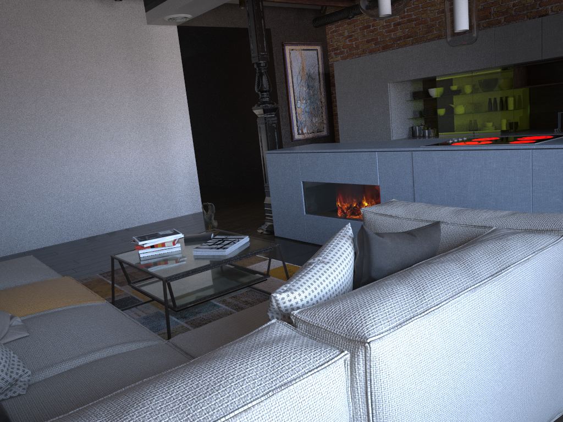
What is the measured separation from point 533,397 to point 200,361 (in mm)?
1055

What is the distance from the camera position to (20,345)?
5.81ft

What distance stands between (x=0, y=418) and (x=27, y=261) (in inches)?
92.6

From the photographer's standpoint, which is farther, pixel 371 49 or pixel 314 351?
pixel 371 49

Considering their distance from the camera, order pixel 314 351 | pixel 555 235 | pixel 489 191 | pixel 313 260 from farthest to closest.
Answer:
pixel 489 191 > pixel 555 235 > pixel 313 260 > pixel 314 351

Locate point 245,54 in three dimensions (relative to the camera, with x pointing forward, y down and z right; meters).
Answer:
(7.69, -2.52, -0.57)

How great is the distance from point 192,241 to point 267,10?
4.97m

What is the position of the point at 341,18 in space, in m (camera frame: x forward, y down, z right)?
(7.13, -2.86, 0.87)

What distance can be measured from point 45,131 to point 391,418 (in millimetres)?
5305

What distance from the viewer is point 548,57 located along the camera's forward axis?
4.64m

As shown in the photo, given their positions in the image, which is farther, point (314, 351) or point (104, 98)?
point (104, 98)

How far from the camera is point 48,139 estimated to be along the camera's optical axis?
212 inches

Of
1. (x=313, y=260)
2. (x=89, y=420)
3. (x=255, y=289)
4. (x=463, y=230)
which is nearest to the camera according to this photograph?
(x=89, y=420)

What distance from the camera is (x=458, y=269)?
141 centimetres

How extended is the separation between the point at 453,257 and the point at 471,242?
9.1 inches

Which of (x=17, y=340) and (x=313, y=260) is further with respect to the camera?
(x=17, y=340)

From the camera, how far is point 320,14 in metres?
7.65

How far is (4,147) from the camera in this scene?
16.8 ft

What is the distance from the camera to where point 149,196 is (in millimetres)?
6170

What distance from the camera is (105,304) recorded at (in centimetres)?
230

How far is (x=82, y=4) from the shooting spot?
5.48 m

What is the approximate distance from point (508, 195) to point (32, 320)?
8.38 feet

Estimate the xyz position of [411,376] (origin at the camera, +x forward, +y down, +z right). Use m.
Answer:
(1.12, 0.37, 0.30)
